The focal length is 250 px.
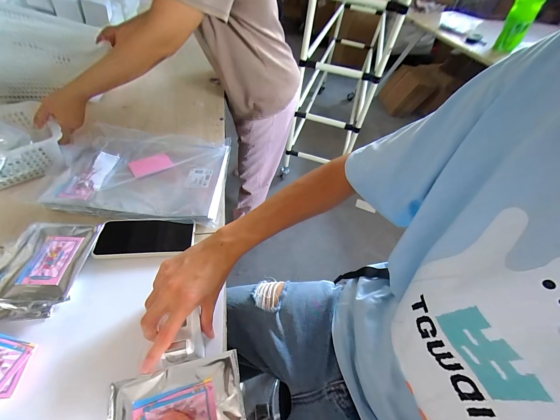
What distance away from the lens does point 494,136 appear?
8.58 inches

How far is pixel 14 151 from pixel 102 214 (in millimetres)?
205

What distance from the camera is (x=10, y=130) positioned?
452mm

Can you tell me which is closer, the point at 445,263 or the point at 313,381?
the point at 445,263

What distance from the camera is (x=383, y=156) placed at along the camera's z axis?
1.035ft

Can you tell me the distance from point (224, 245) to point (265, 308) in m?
0.202

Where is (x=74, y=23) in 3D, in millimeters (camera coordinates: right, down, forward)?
(-720, -650, 859)

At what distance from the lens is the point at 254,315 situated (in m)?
0.485

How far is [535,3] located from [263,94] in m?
1.999

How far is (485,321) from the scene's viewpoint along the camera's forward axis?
8.26 inches

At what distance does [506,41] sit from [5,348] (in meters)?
2.643

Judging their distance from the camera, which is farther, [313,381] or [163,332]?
[313,381]

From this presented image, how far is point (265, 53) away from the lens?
0.750m

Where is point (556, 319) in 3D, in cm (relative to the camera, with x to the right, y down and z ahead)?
(19.3, 7.6, 17.1)

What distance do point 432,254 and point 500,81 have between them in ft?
0.571

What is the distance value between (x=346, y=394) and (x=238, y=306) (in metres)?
0.243

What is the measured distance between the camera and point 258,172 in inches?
42.37

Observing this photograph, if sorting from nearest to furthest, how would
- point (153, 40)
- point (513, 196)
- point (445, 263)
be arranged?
point (513, 196), point (445, 263), point (153, 40)

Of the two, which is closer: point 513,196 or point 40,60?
point 513,196

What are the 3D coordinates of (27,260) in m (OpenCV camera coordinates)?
(-0.401, 0.080, 0.390)

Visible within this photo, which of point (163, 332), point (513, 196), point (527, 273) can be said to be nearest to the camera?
point (527, 273)

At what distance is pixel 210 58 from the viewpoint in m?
0.747

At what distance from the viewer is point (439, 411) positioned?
26.0cm
